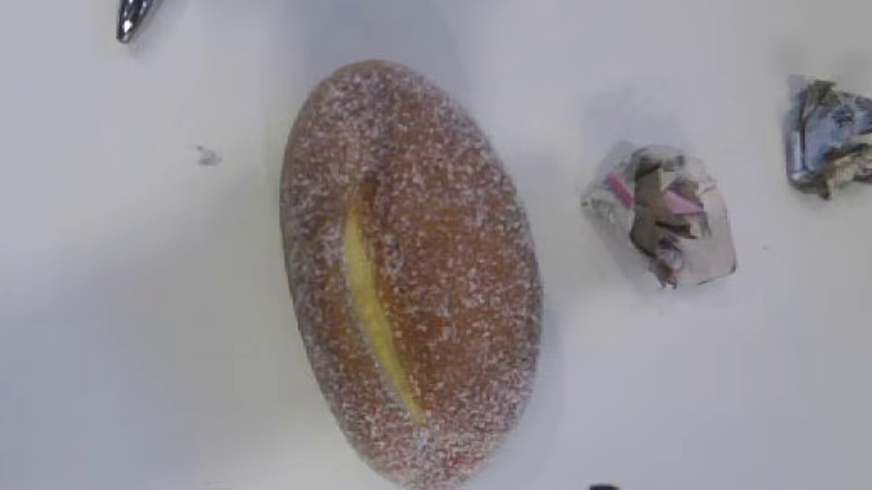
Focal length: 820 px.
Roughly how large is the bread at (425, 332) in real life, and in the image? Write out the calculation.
True size ≈ 11.1 cm
Edges: (366, 63), (459, 482)
Apparent size = √((459 − 366)² + (482 − 63)²) = 429 px
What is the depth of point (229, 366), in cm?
23.8
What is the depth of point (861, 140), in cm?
27.1
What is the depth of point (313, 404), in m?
0.25
